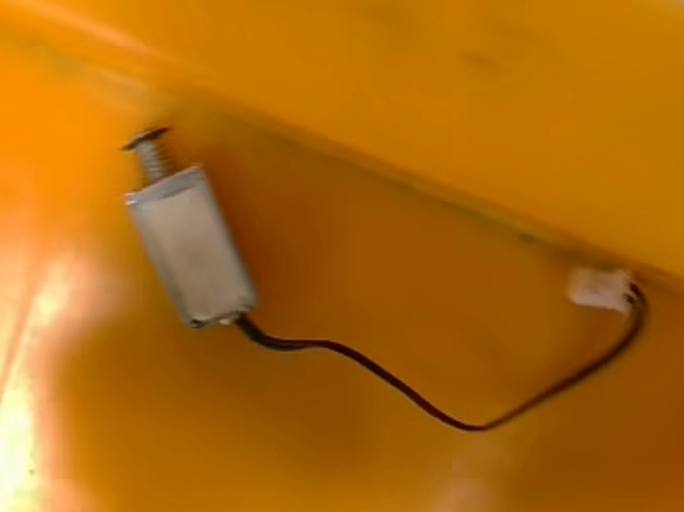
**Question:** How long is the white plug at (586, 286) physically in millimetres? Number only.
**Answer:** 10

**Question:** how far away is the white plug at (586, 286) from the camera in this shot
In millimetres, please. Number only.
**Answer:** 117

